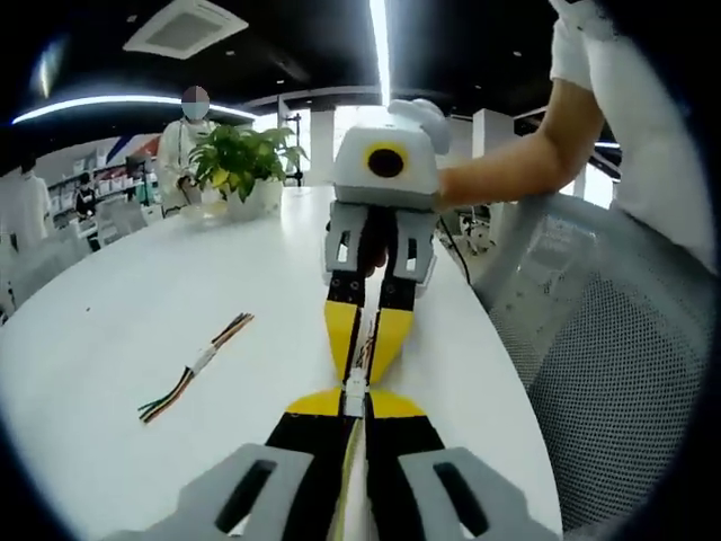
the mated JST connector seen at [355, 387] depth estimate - 4.9 inches.
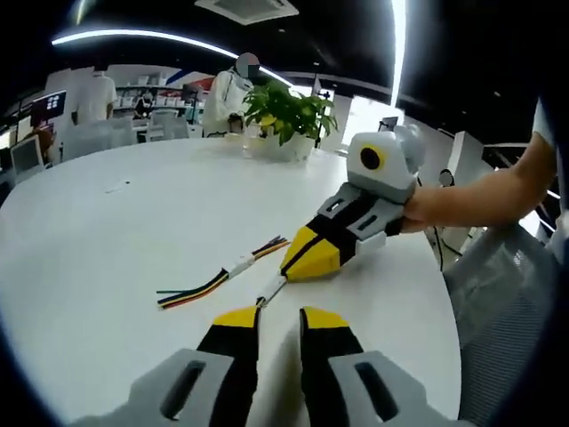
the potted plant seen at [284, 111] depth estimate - 23.2 inches.
